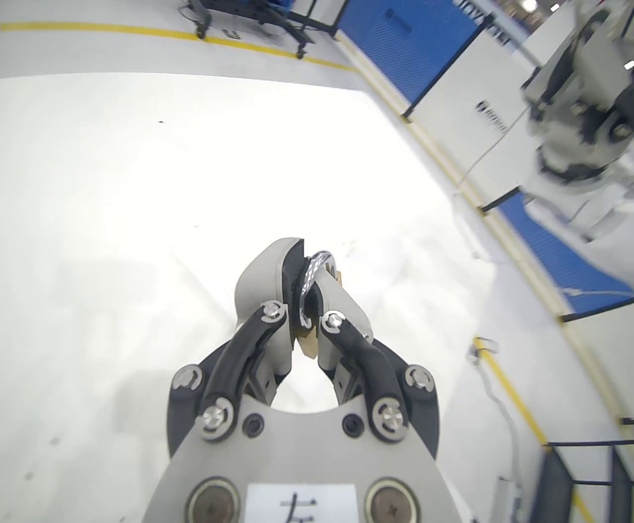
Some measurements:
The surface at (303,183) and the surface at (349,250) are 12.0 cm apart.
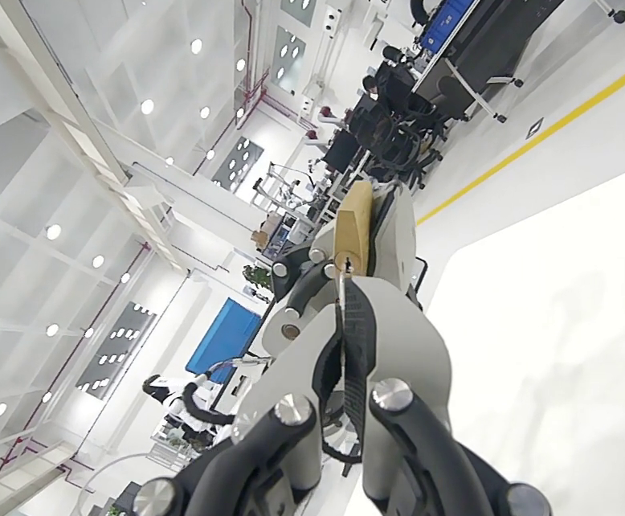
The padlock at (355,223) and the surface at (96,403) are 823.0 cm apart.
